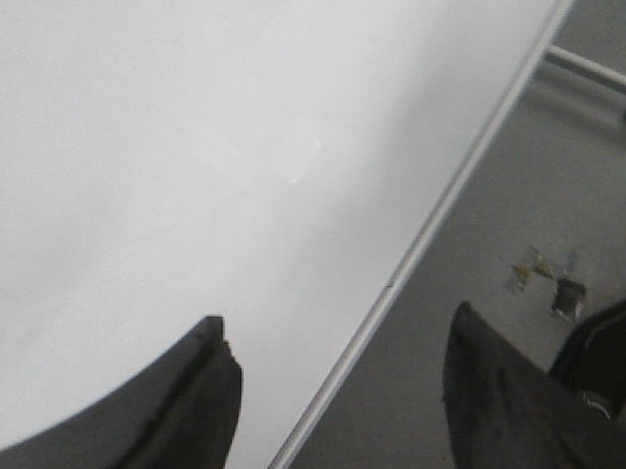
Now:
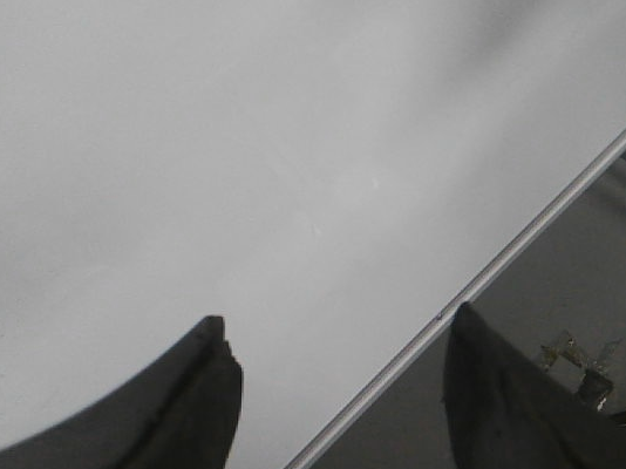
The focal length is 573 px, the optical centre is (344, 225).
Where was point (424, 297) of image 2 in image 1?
[365, 273]
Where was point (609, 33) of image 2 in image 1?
out of view
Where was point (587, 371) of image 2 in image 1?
[559, 281]
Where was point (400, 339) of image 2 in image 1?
[351, 320]
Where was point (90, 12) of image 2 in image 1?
out of view
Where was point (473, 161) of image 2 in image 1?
[379, 126]
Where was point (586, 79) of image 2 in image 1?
[477, 11]
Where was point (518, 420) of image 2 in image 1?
on the gripper
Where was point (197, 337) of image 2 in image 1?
on the gripper
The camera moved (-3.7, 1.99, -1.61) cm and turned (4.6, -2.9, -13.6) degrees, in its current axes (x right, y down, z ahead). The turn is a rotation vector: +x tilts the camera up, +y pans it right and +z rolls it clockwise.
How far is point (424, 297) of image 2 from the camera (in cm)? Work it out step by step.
In image 1: (365, 273)
Lens distortion: small
Without the rotation = (365, 273) rotated by (-4.6, 2.9, 13.6) degrees = (377, 327)
Shift in x = 377 − 424 = -47 px
Pixels from centre = 377 − 344 = 33 px
Depth = (focal length × move right − pixels from centre × move ahead) / shift = (573 × (-3.7) − 33 × (-1.61)) / (-47) = (-2120.1 − (-53.13)) / (-47) = -2066.97 / (-47) = 44.0 cm
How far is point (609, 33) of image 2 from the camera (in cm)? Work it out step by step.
In image 1: out of view, so can't triangulate
Depth by eye ≈ 44.7 cm
